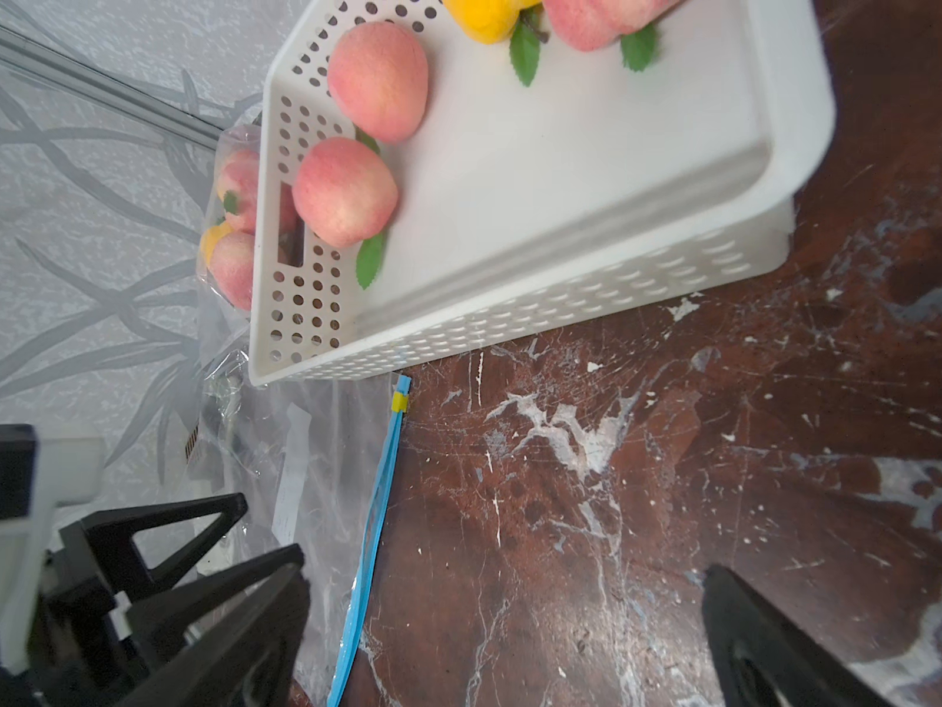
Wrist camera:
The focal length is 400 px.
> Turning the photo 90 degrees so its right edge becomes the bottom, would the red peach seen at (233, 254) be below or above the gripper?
above
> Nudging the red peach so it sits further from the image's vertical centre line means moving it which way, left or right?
left
